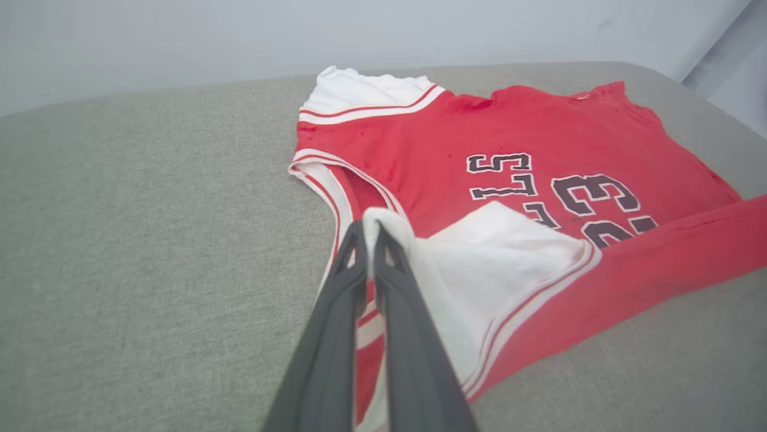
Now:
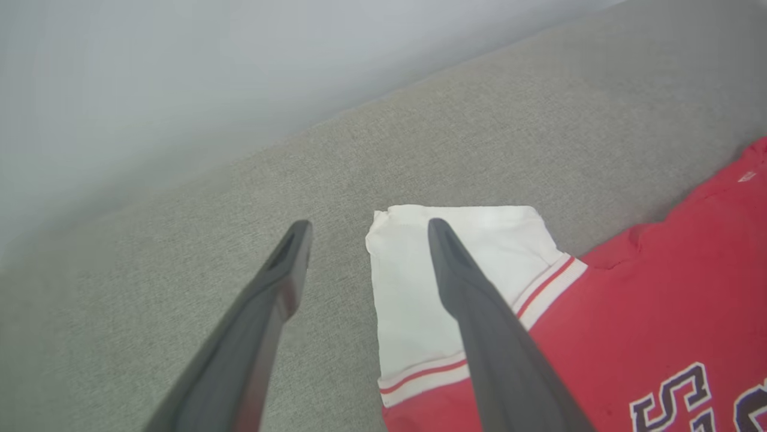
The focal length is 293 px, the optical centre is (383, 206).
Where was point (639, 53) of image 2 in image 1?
[568, 70]
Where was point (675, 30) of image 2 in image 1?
[600, 66]
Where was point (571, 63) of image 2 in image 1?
[515, 65]
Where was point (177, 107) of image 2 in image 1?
[232, 44]
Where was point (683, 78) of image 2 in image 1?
[598, 84]
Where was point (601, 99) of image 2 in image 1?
[532, 81]
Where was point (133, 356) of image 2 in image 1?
[144, 132]
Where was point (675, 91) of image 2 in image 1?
[590, 88]
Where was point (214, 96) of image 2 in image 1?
[260, 46]
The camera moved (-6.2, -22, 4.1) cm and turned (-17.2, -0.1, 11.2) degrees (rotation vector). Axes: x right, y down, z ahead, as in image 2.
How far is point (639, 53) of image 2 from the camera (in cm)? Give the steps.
Same point in image 1: (568, 70)
Lens distortion: too large to triangulate
Depth ≈ 32.8 cm
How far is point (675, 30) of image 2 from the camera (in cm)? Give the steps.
Same point in image 1: (600, 66)
Lens distortion: too large to triangulate
Depth ≈ 35.0 cm
